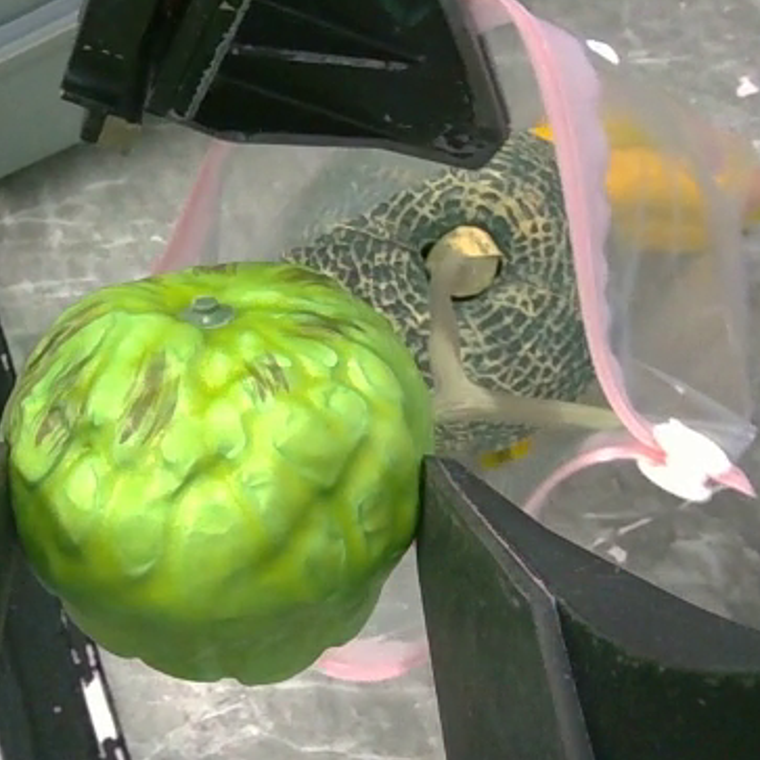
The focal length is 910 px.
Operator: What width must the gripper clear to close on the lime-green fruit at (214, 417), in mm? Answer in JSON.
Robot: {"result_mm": 60}
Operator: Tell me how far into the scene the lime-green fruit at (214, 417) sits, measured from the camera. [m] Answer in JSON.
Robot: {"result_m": 0.125}
